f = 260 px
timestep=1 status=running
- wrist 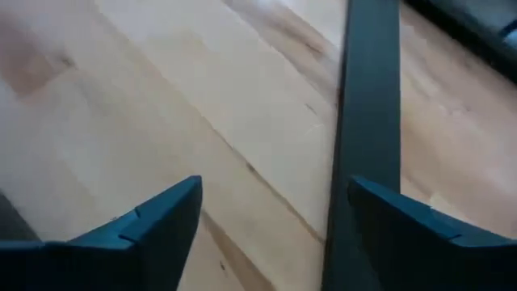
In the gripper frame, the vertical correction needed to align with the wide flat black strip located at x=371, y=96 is 2 cm up.
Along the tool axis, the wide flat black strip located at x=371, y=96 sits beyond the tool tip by 12 cm.
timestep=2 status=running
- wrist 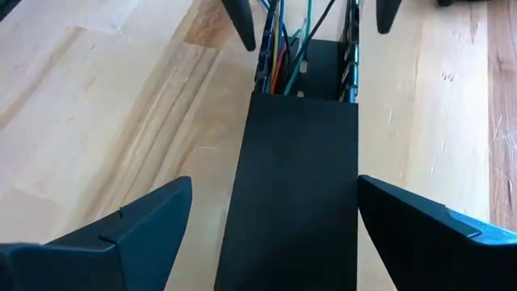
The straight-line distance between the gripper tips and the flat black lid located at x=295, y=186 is 1 cm.
